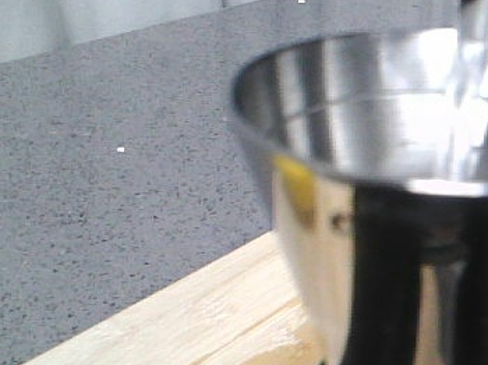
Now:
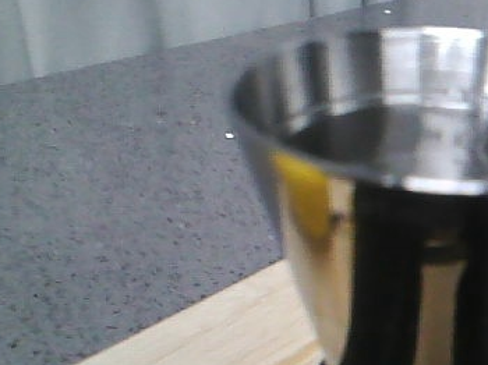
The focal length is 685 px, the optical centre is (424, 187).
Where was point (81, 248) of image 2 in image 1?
out of view
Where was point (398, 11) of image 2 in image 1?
[313, 1]
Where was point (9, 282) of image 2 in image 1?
out of view
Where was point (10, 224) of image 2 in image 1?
out of view
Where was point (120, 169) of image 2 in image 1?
[9, 188]
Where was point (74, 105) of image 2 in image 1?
out of view
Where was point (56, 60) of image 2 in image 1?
out of view
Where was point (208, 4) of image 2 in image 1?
out of view
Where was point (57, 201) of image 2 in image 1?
out of view
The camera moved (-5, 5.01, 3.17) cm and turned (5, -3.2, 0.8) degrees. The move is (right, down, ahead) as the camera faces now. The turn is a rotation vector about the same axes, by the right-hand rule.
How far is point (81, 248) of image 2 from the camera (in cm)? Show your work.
Match in image 1: out of view, so can't triangulate
Depth by eye ≈ 32.1 cm
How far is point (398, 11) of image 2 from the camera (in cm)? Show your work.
Match in image 1: (313, 1)
Lens distortion: small
Corrected for the turn = (313, 1) rotated by (-5, 3.2, -0.8) degrees = (352, 66)
Parallax in y = 66 - 11 = 55 px
Pixels from centre = 66 - 187 = -121 px
Depth = (focal length × move down - pixels from centre × move ahead) / parallax = (685 × 5.01 - (-121) × 3.17) / 55 = (3431.85 - (-383.57)) / 55 = 3815.42 / 55 = 69.4 cm
